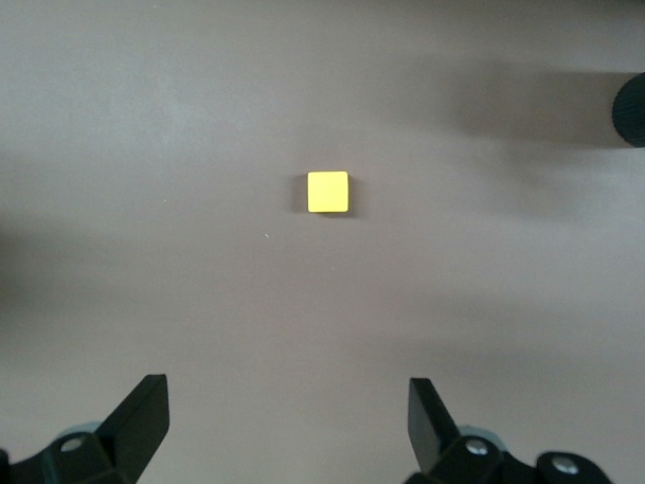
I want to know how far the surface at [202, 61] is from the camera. 54.1 centimeters from the camera.
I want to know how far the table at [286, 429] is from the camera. 60.6 centimeters from the camera.
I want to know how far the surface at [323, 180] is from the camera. 50.8 centimeters from the camera.
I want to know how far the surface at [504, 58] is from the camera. 53.0 centimeters from the camera.
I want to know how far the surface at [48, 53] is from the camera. 54.5 centimeters from the camera.
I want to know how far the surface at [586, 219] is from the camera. 55.5 centimeters from the camera.
